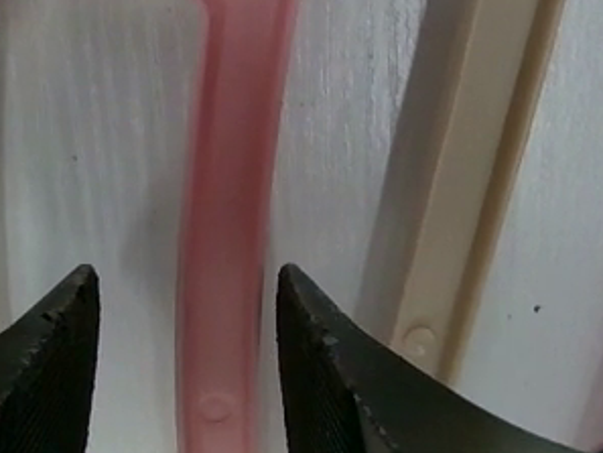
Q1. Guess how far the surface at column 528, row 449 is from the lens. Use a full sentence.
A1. The range from the camera to the surface at column 528, row 449 is 76 millimetres.

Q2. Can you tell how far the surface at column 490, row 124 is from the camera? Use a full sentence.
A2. The surface at column 490, row 124 has a depth from the camera of 150 millimetres.

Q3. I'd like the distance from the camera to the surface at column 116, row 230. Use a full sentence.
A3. From the viewpoint of this photo, the surface at column 116, row 230 is 153 millimetres away.

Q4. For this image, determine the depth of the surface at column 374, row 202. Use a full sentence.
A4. The camera depth at the surface at column 374, row 202 is 155 millimetres.

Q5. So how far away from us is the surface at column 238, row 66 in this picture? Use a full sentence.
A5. From the lens, the surface at column 238, row 66 is about 137 millimetres away.

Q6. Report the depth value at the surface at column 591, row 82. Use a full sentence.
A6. The estimated depth of the surface at column 591, row 82 from the camera is 150 millimetres.

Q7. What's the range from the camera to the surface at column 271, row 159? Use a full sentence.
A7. The surface at column 271, row 159 is at a depth of 147 millimetres.

